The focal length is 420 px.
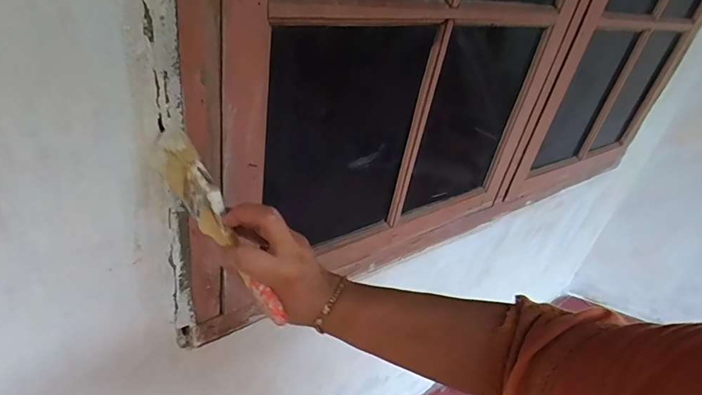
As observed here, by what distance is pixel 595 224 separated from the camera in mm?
1667

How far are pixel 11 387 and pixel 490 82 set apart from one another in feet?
2.495

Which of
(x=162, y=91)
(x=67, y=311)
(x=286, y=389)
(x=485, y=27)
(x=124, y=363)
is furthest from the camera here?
(x=286, y=389)

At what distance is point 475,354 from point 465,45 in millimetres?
429

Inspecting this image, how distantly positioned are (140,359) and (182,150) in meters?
0.327

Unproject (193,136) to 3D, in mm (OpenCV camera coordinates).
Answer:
(-159, -62, 421)

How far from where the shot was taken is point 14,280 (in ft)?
1.264

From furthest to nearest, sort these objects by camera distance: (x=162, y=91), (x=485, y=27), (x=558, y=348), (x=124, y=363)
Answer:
(x=485, y=27) → (x=124, y=363) → (x=162, y=91) → (x=558, y=348)

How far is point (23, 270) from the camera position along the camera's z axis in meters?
0.386

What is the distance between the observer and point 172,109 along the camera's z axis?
1.298 ft

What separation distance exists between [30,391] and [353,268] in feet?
1.524

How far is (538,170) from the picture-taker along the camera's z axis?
106.8cm

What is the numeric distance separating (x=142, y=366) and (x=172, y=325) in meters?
0.074

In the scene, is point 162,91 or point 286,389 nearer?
point 162,91

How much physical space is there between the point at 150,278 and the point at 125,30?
0.909ft

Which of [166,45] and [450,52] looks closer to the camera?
[166,45]

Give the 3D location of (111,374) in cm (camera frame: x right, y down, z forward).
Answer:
(-30.9, 22.8, 52.8)

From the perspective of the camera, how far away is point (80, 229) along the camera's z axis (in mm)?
404

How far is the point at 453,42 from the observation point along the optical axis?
0.579 m

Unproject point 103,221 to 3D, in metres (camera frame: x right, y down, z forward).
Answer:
(-0.248, 0.024, 0.414)

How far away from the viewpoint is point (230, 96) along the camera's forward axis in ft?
1.401

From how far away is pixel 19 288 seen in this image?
392mm

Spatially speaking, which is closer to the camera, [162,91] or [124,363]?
[162,91]
